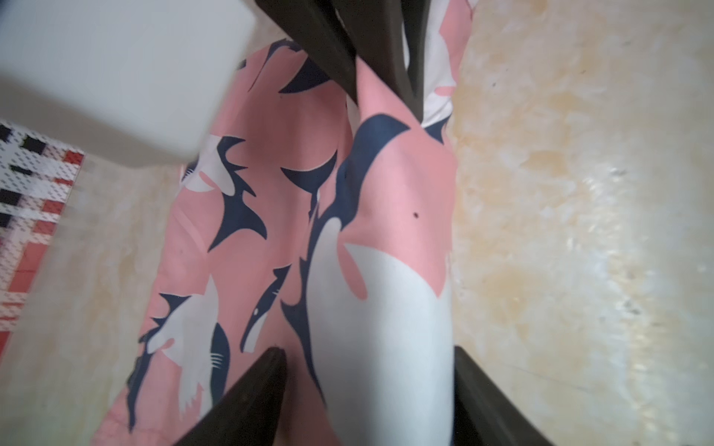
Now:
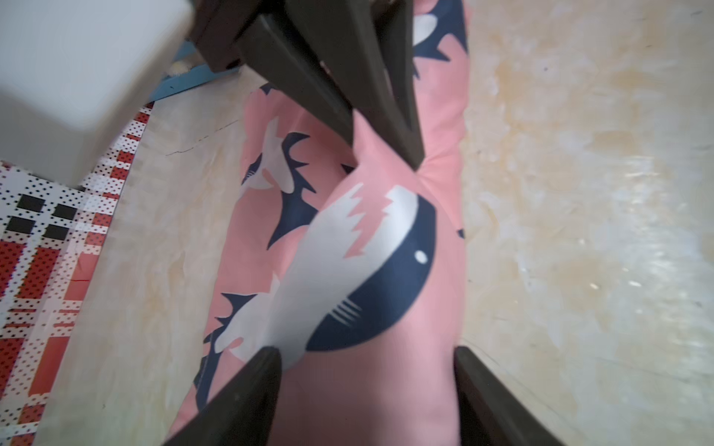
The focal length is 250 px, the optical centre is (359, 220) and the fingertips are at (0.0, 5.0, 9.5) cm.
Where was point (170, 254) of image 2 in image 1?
[122, 248]
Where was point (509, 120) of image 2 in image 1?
[457, 133]
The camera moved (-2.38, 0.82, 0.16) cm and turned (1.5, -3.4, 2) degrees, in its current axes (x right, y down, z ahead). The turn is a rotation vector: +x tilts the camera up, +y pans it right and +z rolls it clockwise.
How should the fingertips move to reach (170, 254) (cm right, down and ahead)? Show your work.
Match in image 1: (122, 248)
Lens distortion: small
Without the rotation = (122, 248) rotated by (-1.5, 3.4, -2) degrees = (149, 261)
Parallax in x = 149 - 170 = -21 px
Pixels from centre = 149 - 359 = -210 px
Depth = (focal length × move right - pixels from centre × move ahead) / parallax = (250 × (-2.38) - (-210) × 0.16) / (-21) = (-595 - (-33.6)) / (-21) = -561.4 / (-21) = 26.7 cm
Right of the camera ≈ -20.2 cm
Down from the camera ≈ 3.4 cm
Offset = (right, down, depth) - fingertips = (-20.2, 3.4, 26.7) - (0.0, 5.0, 9.5) = (-20.2, -1.6, 17.2) cm
Is that point where the fingertips would close? no
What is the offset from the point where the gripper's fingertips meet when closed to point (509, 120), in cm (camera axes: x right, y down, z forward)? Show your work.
Match in image 1: (457, 133)
Lens distortion: small
Without the rotation = (457, 133) rotated by (-1.5, 3.4, -2) degrees = (470, 135)
Parallax in x = 470 - 509 = -39 px
Pixels from centre = 470 - 359 = 111 px
Depth = (focal length × move right - pixels from centre × move ahead) / parallax = (250 × (-2.38) - 111 × 0.16) / (-39) = (-595 - 17.76) / (-39) = -612.76 / (-39) = 15.7 cm
Right of the camera ≈ 9.4 cm
Down from the camera ≈ -5.9 cm
Offset = (right, down, depth) - fingertips = (9.4, -5.9, 15.7) - (0.0, 5.0, 9.5) = (9.4, -10.9, 6.2) cm
Is that point where the fingertips would close? no
